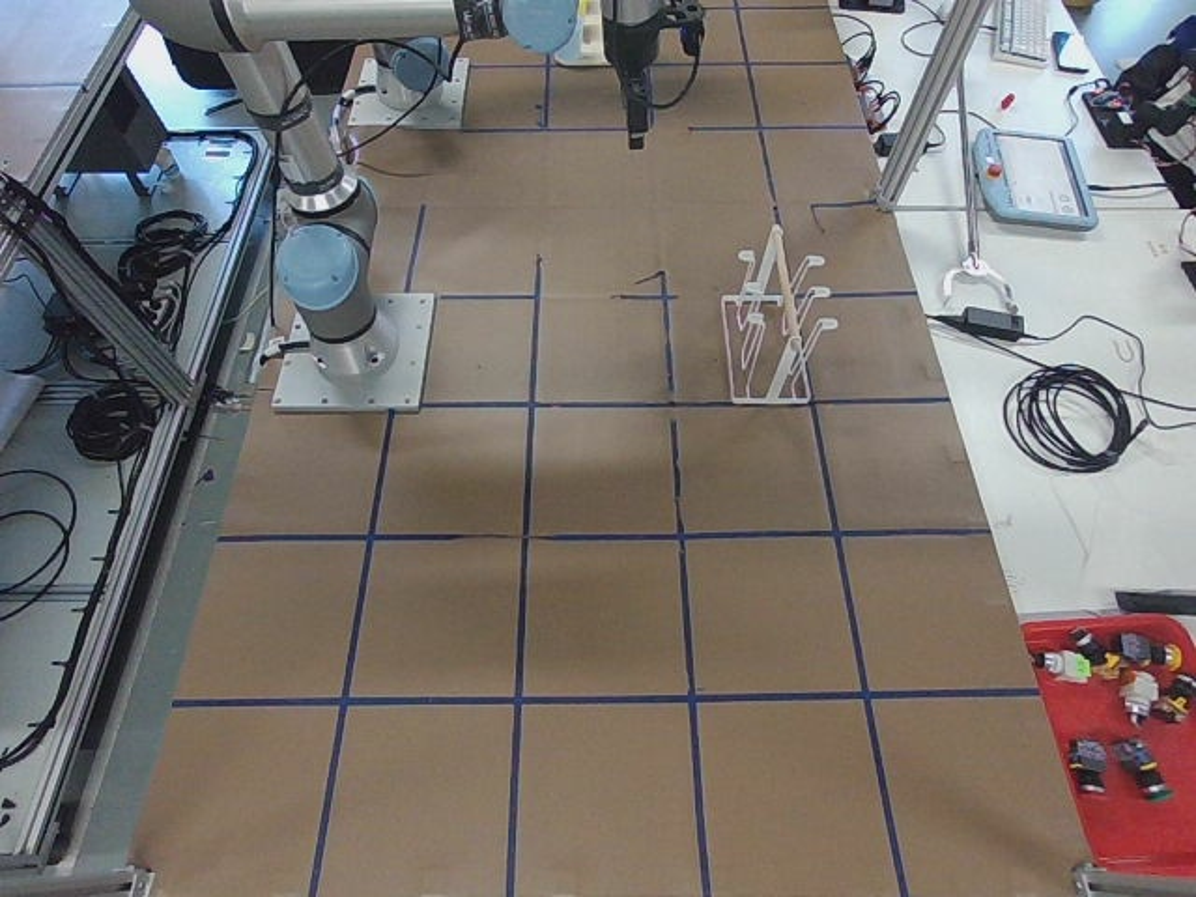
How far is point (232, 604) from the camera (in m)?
1.014
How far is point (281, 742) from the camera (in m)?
0.922
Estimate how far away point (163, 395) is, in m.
1.938
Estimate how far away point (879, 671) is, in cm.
95.8
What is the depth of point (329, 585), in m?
1.028
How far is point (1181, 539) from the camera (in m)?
1.128
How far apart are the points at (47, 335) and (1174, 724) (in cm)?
277.9
